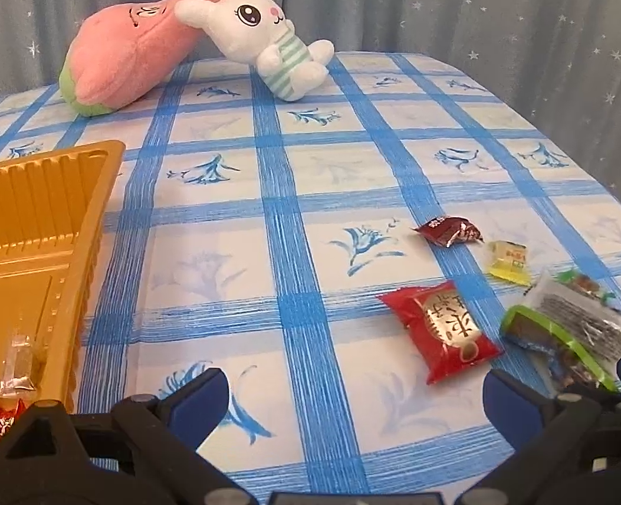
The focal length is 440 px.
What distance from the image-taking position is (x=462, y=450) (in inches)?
7.72

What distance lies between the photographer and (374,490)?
0.598 ft

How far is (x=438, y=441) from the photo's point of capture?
0.201m

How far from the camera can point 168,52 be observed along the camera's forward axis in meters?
0.476

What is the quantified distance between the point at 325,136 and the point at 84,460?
41.0 centimetres

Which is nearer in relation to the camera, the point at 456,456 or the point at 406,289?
the point at 456,456

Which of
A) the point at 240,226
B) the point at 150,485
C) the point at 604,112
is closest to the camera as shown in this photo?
the point at 150,485

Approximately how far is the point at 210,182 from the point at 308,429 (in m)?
0.237

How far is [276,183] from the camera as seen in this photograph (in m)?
0.367

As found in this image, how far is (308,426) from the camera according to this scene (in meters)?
0.210

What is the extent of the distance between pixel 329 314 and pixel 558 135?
1.024m

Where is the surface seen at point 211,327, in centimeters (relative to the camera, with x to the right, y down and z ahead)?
(-6.0, 4.4, 25.8)

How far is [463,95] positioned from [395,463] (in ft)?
1.700

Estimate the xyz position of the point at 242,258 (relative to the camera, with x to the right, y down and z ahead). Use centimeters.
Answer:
(-4.8, 0.4, 30.4)

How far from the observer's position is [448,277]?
293mm

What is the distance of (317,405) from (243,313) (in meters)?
0.077

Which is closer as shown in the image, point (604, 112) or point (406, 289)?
point (406, 289)

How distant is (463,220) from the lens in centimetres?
31.7

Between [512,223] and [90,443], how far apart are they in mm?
346

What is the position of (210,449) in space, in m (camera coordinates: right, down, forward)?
(-0.051, 0.096, 0.198)

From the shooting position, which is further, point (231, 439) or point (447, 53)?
point (447, 53)

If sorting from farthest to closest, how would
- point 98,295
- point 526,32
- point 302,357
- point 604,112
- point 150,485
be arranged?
point 604,112 > point 526,32 > point 98,295 > point 302,357 > point 150,485

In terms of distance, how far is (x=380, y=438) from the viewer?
0.204 meters
